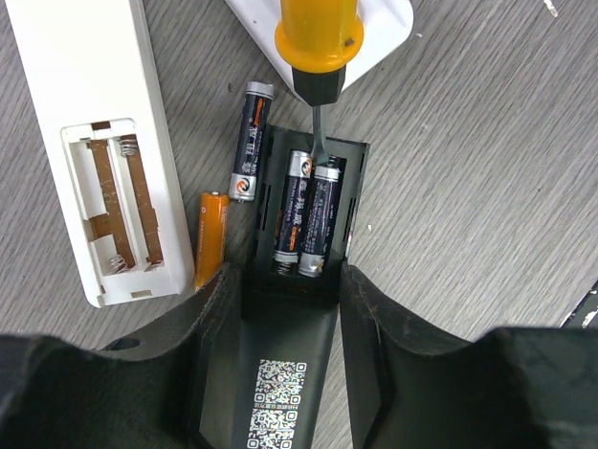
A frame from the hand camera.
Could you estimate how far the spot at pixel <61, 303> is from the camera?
Roughly 0.147 meters.

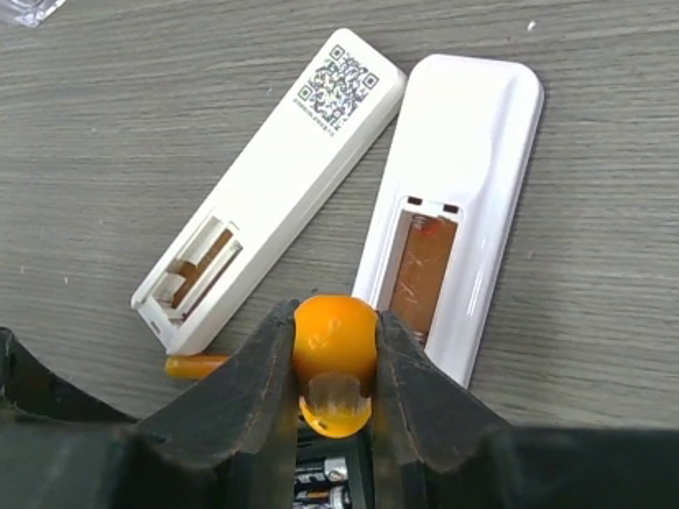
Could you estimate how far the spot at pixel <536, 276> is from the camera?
Roughly 0.225 meters.

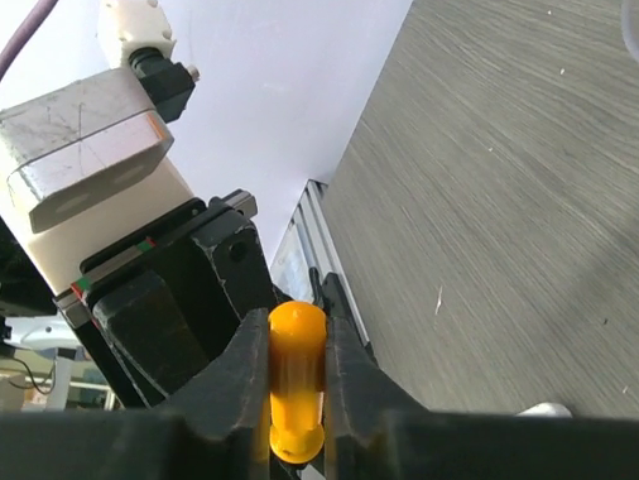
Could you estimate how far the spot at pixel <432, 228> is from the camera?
Roughly 0.433 meters.

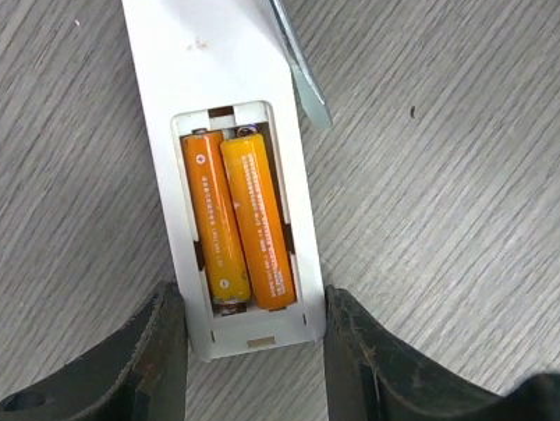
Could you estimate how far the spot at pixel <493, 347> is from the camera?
Roughly 0.160 meters.

